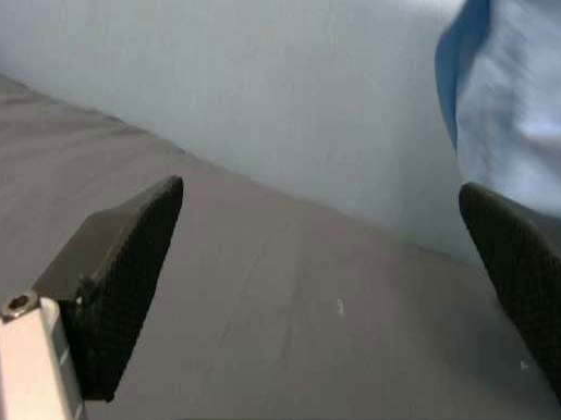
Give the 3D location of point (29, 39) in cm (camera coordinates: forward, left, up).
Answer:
(78.3, 55.3, 28.3)

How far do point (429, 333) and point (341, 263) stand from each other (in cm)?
15.3

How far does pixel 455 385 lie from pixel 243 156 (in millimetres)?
505

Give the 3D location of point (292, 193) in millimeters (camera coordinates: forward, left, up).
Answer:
(758, -27, 28)

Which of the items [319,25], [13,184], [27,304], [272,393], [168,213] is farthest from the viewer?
[319,25]

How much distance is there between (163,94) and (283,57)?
0.266 m

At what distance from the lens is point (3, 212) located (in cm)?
43.3

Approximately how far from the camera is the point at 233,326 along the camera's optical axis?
0.409 meters

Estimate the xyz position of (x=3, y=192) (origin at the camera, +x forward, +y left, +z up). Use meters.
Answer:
(0.459, 0.353, 0.017)

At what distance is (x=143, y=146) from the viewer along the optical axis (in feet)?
2.301

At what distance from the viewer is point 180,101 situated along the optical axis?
0.754 m

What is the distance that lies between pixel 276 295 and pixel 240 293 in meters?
0.048

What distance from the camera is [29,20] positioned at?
30.40 inches

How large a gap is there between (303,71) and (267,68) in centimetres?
7.3

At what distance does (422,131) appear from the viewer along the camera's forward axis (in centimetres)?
67.7

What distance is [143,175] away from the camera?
60.2 centimetres

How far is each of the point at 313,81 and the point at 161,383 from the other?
1.663ft

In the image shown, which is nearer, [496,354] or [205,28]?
[496,354]

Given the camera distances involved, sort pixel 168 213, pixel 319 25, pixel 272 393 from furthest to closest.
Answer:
pixel 319 25 → pixel 272 393 → pixel 168 213

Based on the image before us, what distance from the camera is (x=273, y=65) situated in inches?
27.56

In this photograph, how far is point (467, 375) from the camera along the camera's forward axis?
1.480ft

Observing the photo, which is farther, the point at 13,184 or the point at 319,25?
the point at 319,25

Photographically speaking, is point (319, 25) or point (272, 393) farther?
point (319, 25)
